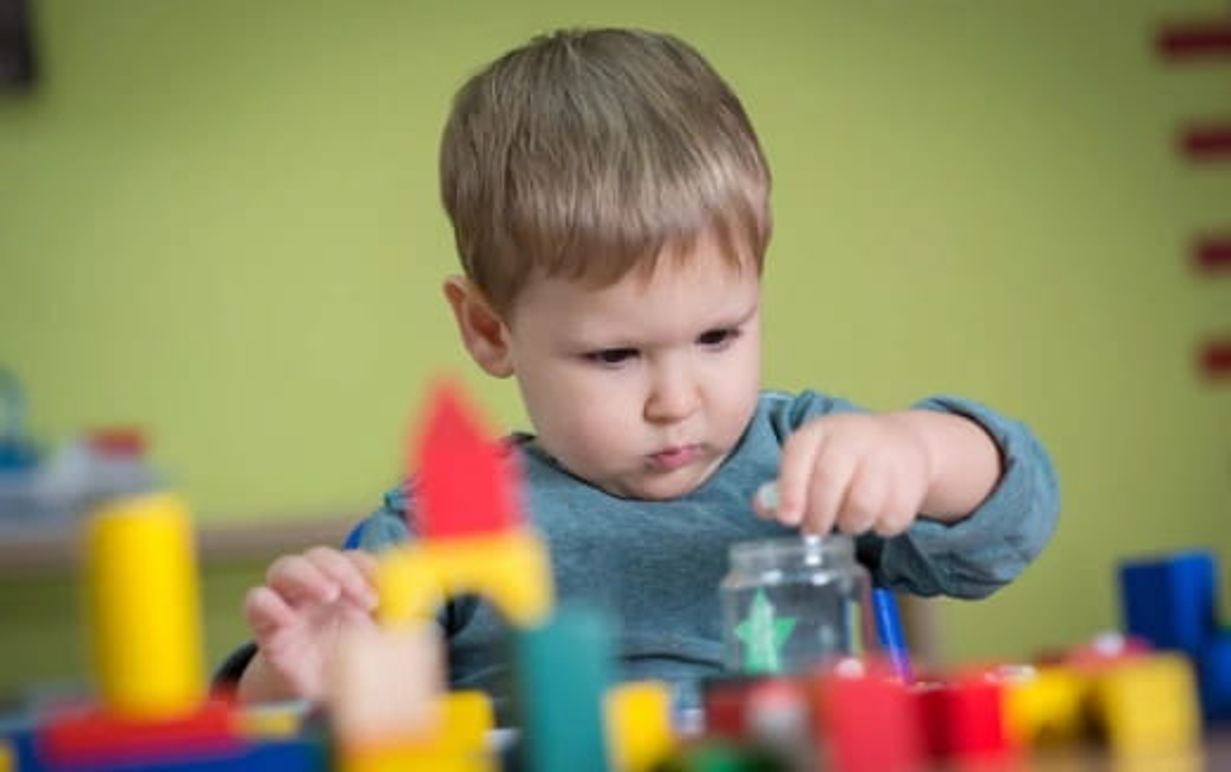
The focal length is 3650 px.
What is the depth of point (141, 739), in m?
0.834
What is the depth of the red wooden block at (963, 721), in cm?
89.1
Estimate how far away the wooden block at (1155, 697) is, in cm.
88.8
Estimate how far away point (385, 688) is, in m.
0.830
